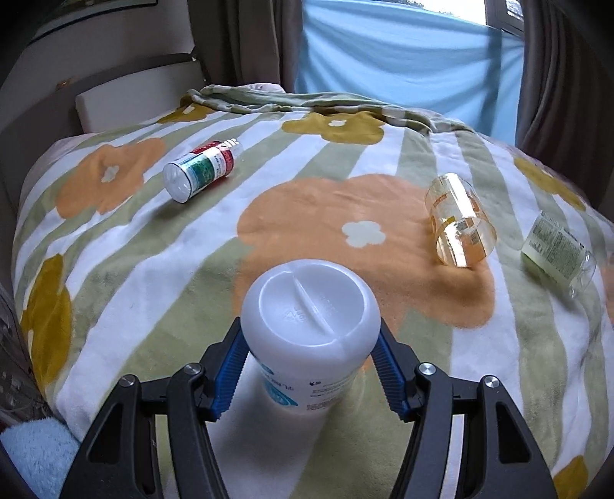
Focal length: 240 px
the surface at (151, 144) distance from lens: 415 mm
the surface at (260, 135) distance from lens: 433 mm
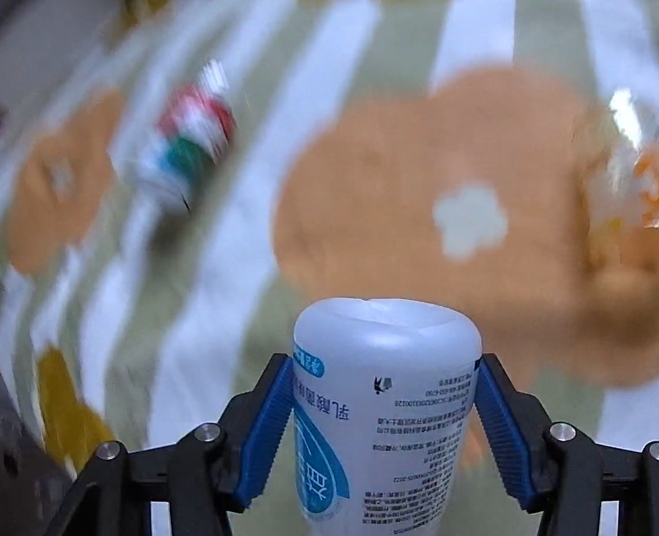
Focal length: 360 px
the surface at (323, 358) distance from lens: 96 mm
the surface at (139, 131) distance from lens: 394 mm
